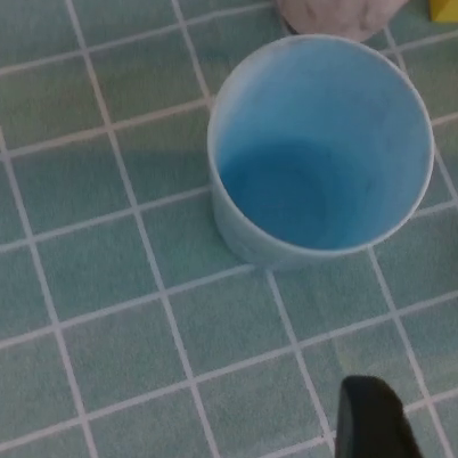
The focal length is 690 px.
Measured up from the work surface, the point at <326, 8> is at 3 cm.
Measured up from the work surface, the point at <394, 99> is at 8 cm.
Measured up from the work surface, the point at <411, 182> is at 7 cm.
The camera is 30 cm above the work surface.
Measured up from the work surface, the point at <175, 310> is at 0 cm.
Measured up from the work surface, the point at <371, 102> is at 7 cm.
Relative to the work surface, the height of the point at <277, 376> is 0 cm.
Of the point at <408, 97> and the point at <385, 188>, the point at <408, 97> is higher.
